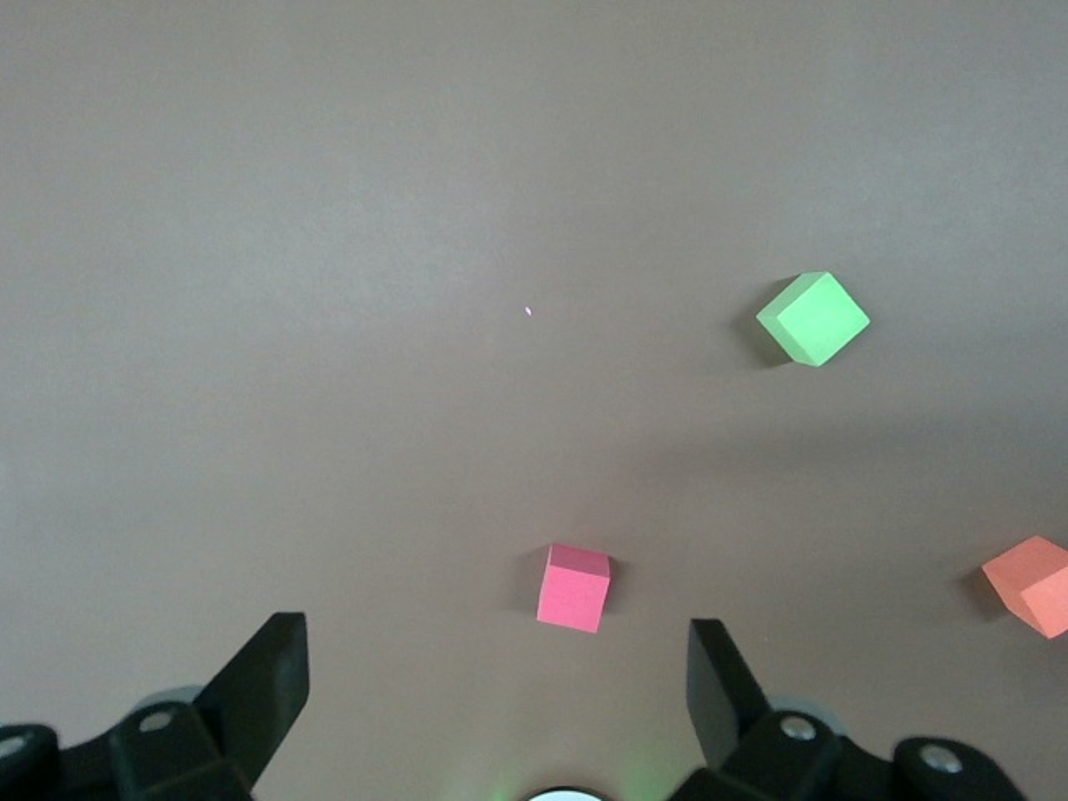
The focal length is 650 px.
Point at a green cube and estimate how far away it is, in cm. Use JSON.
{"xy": [815, 319], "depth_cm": 56.8}
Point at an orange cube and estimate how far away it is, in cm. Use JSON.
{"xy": [1030, 583], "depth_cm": 60.9}
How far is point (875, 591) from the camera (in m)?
0.673
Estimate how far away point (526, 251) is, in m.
0.627
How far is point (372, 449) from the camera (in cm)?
66.8
